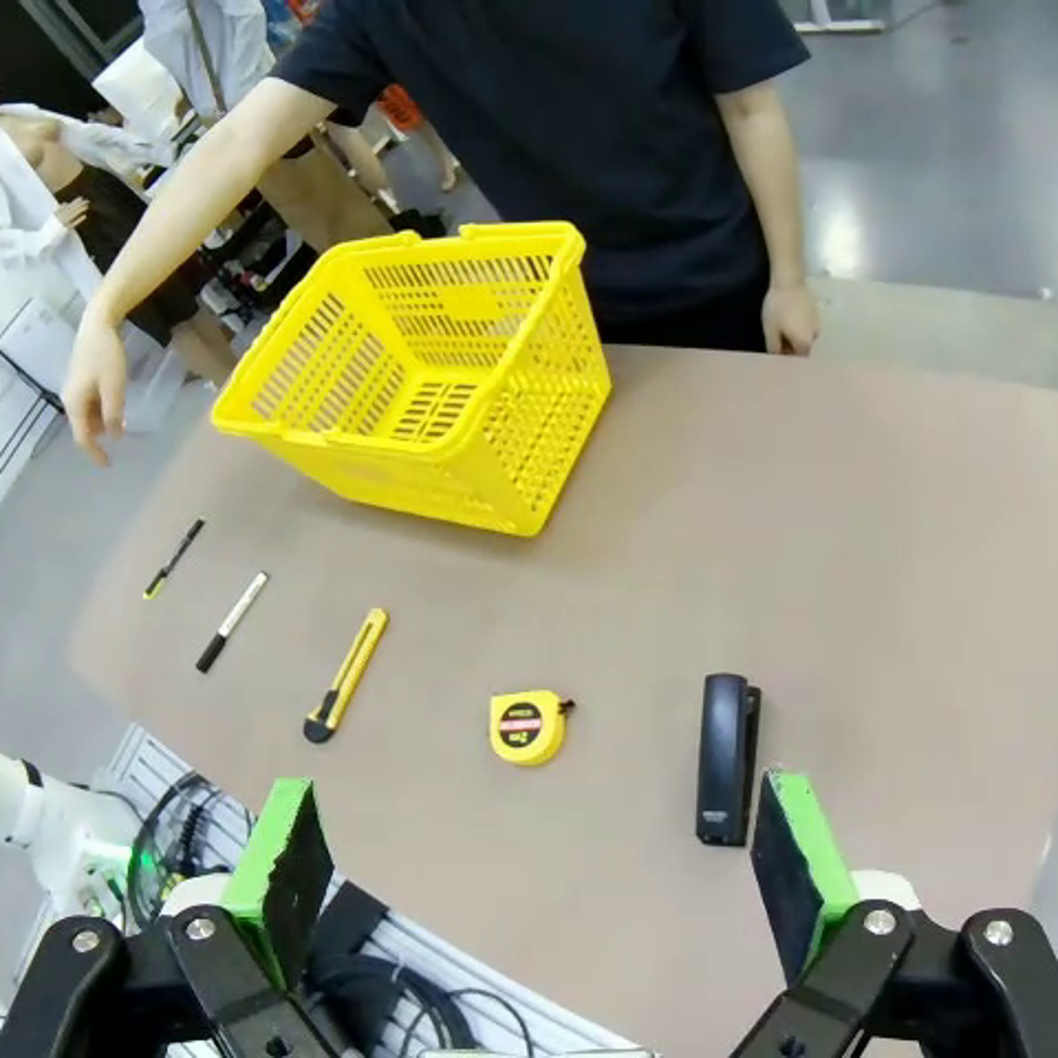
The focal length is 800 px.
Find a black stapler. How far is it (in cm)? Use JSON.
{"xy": [726, 757], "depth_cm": 51.3}
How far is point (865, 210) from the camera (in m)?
2.048
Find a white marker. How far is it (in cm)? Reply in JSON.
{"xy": [232, 622], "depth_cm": 87.9}
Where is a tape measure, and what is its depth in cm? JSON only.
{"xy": [527, 726], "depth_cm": 62.2}
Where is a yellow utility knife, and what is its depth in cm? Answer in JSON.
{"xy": [344, 671], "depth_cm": 75.0}
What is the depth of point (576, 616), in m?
0.682
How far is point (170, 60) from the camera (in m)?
1.609
